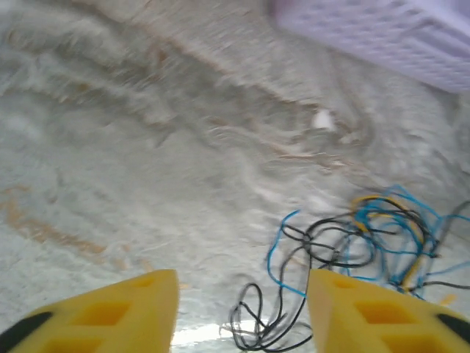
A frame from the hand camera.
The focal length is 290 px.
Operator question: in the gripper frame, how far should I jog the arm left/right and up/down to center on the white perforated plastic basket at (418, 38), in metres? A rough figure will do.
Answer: right 0.13 m, then up 0.07 m
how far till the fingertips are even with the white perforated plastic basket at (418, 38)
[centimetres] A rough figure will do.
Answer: 16 cm
